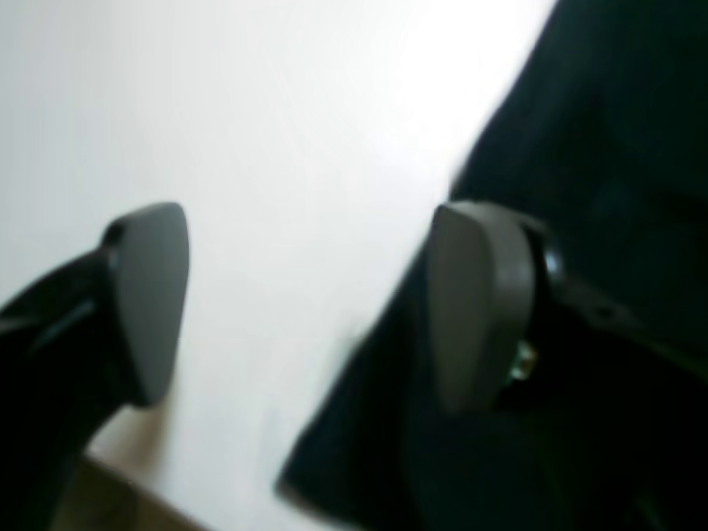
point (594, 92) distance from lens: 8 inches.
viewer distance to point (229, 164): 8 inches.
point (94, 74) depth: 8 inches.
